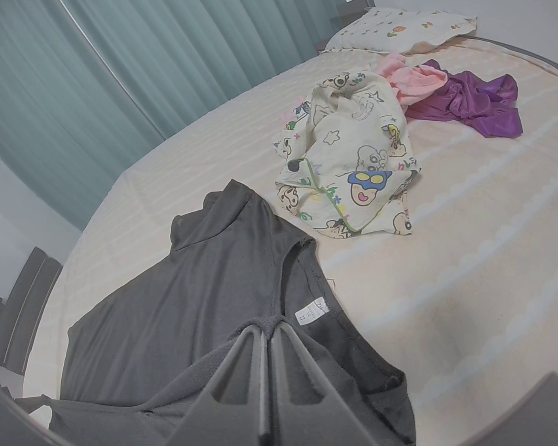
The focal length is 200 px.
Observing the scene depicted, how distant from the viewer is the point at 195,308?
0.244 m

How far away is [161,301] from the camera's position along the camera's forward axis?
272 mm

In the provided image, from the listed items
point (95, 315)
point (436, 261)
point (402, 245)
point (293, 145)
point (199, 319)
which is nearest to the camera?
point (436, 261)

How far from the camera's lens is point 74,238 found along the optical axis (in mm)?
1675

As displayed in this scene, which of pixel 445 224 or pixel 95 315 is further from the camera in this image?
pixel 95 315

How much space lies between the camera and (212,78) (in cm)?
120.4

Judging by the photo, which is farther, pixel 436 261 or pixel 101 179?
pixel 101 179

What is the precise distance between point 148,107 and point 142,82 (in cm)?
19.0

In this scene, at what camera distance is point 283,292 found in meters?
0.219

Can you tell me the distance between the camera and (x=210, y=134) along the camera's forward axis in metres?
0.735

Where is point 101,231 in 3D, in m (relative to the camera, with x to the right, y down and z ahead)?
(-0.692, 0.037, 0.630)

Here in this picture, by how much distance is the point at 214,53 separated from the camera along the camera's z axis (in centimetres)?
109.0

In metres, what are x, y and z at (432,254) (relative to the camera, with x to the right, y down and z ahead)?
(0.155, 0.032, 0.180)

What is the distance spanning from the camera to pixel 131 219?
540 millimetres

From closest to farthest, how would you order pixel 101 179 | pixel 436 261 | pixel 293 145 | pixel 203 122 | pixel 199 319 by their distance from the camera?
pixel 436 261 < pixel 199 319 < pixel 293 145 < pixel 203 122 < pixel 101 179

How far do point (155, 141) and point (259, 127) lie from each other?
133.3 centimetres

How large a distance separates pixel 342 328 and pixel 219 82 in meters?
1.598

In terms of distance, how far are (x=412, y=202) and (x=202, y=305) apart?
290 millimetres

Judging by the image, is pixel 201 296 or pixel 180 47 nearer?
pixel 201 296

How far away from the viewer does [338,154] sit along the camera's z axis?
0.740 feet

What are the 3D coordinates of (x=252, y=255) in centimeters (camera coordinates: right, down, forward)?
(-3.4, 4.2, 26.3)

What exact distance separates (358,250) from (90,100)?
1.957 meters

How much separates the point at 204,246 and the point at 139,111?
1.559m
